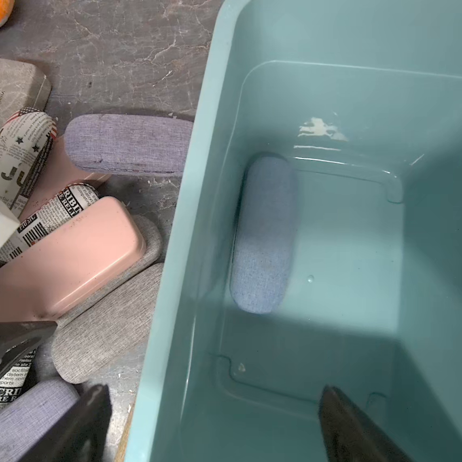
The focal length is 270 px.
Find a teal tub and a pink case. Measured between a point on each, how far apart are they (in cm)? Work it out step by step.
Teal tub: pixel (439, 113), depth ≈ 22.5 cm
Pink case: pixel (94, 246), depth ≈ 27.2 cm
Gap in the image plane ≈ 32.5 cm
Depth gap = 27.2 − 22.5 = 4.7 cm
Straight-line distance = √(gap in the image plane² + depth gap²) = √(32.5² + 4.7²) = 32.8 cm
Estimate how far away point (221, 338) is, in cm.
29.7
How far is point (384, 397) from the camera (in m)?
0.272
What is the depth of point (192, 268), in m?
0.160
